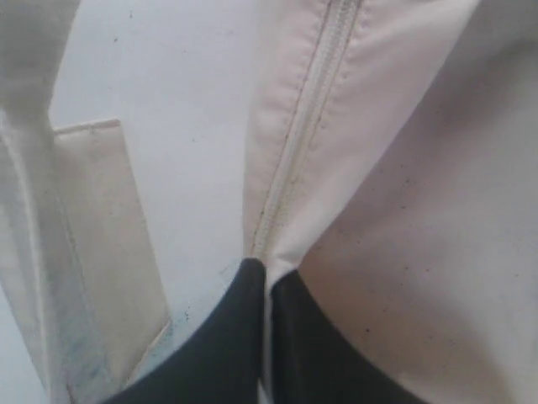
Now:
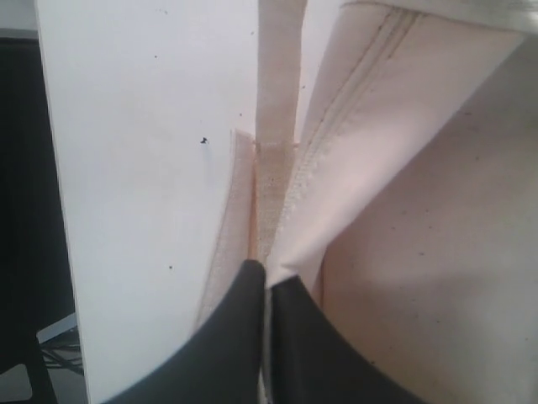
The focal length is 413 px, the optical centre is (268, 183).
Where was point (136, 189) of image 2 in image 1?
out of view
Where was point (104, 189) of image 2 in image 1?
out of view
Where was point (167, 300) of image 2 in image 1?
out of view
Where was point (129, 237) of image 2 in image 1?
out of view
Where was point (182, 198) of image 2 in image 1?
out of view
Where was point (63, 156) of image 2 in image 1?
out of view
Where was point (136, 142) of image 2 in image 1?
out of view
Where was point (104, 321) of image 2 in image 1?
out of view
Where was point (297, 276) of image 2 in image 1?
on the gripper
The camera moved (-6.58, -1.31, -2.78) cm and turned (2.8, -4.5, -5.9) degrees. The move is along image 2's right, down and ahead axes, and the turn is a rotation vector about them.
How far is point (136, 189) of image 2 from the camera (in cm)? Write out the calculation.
Same point in image 1: out of view, so can't triangulate
Estimated depth ~ 21.5 cm
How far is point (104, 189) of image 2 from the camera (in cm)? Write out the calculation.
Same point in image 1: out of view, so can't triangulate
Estimated depth ~ 21.4 cm
